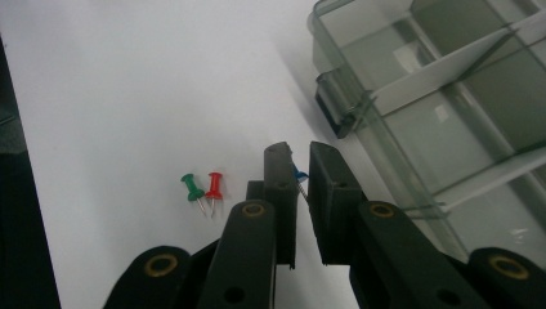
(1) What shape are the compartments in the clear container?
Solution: The compartments look rectangular.
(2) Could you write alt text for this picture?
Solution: A black robotic gripper reaches over a white surface with colorful pushpins and a clear divided box.
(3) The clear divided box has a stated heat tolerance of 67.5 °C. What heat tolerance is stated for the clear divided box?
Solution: Its stated heat tolerance is 67.5 °C.
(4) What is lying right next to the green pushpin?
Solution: A red pushpin is lying right next to it.
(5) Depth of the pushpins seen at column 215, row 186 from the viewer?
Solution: about 14.2 cm
